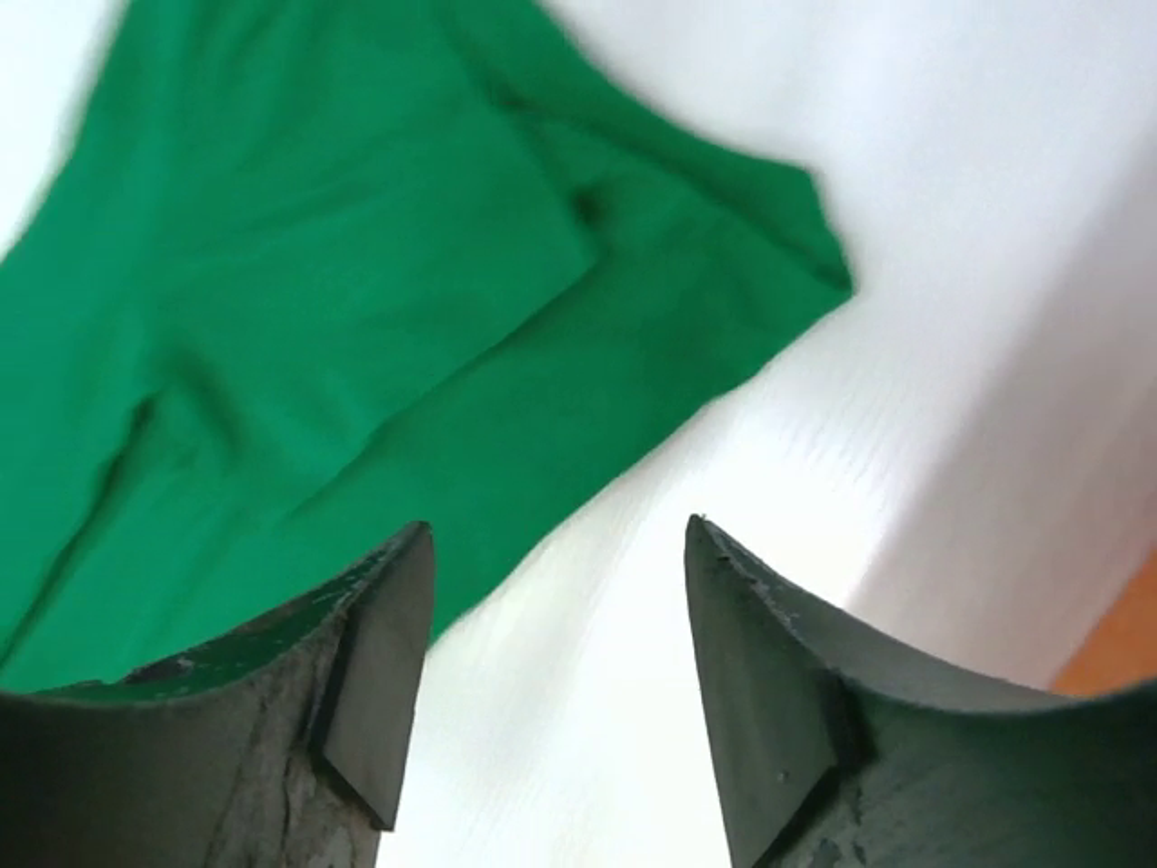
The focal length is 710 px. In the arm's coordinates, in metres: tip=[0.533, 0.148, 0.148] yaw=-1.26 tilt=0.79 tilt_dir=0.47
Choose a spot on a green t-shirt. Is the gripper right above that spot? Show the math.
Green t-shirt: pixel (362, 308)
Going straight down, the gripper lands at: (613, 466)
Error right in the picture: about -0.095 m
Error up in the picture: about 0.059 m
Picture right, in the arm's axes = (cos(yaw), sin(yaw)) = (cos(-1.26), sin(-1.26)) = (0.306, -0.952)
Picture up, in the arm's axes = (-sin(yaw), cos(yaw)) = (0.952, 0.306)
Move = error right * picture right + error up * picture up = -0.095 * (0.306, -0.952) + 0.059 * (0.952, 0.306) = (0.027, 0.108) m
New position = tip + move = (0.533, 0.148) + (0.027, 0.108) = (0.560, 0.256) m
Length of the move = sqrt(0.027^2 + 0.108^2) = 0.111 m
Lined up (within 0.02 m)? 0.111 >= 0.02, so no
